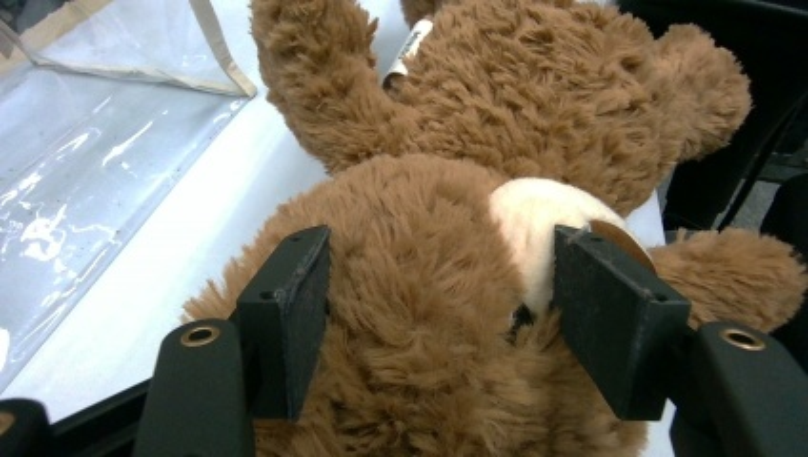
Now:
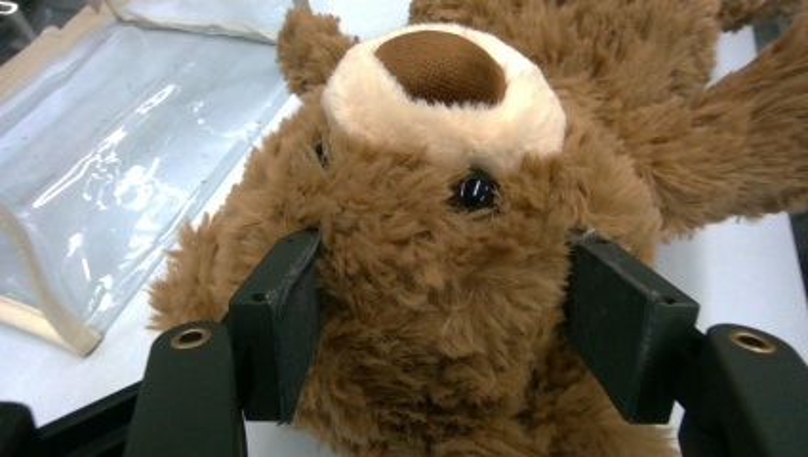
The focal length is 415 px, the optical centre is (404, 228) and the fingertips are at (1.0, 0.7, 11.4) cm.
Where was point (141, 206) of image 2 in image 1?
[48, 258]
